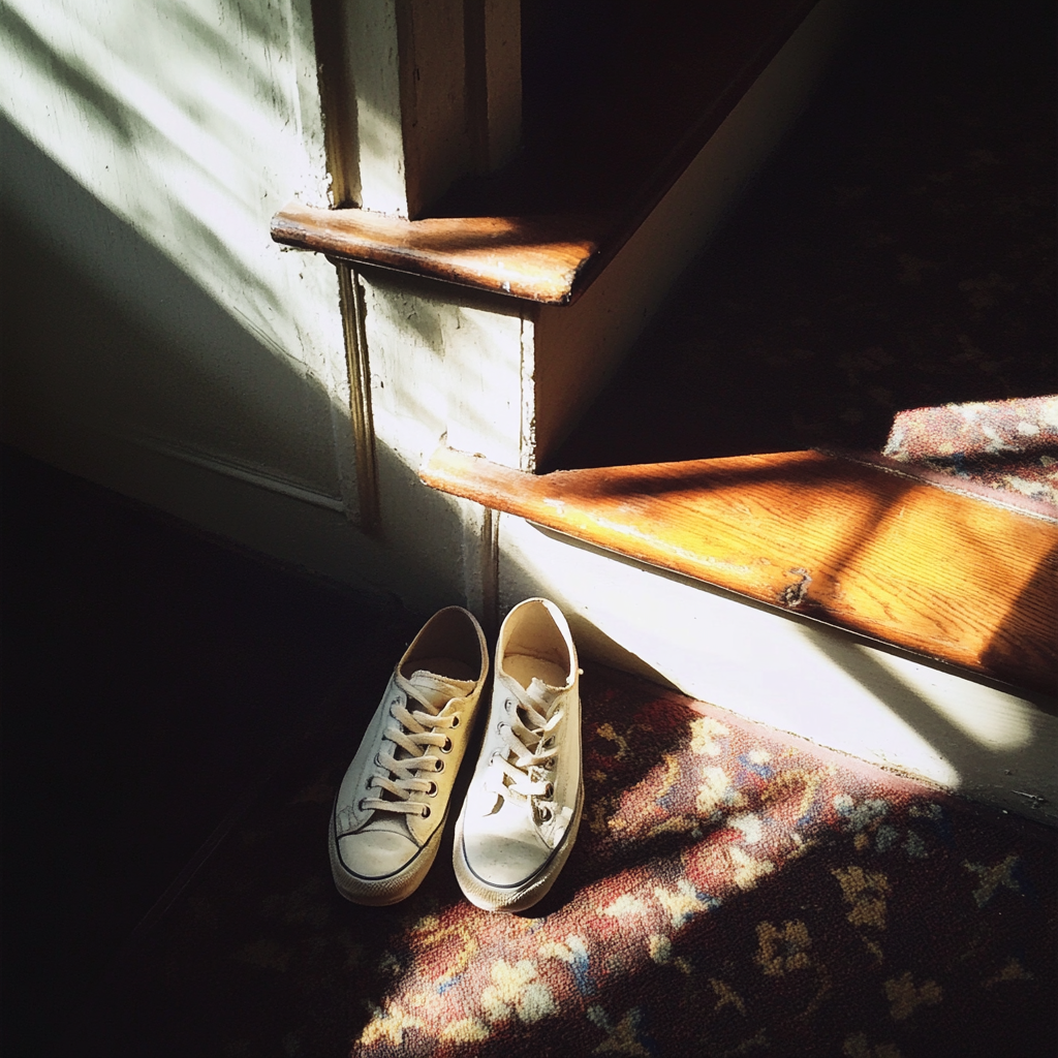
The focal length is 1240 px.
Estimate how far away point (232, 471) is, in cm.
118.3
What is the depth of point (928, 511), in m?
0.992
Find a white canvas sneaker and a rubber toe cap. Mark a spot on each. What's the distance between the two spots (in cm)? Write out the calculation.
White canvas sneaker: pixel (524, 766), depth ≈ 100.3 cm
Rubber toe cap: pixel (376, 852), depth ≈ 97.0 cm
Difference in the image plane ≈ 13.1 cm
Depth difference = 100.3 - 97.0 = 3.3 cm
Total distance = √(difference in the image plane² + depth difference²) = √(13.1² + 3.3²) = 13.5 cm
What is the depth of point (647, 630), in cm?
109.2
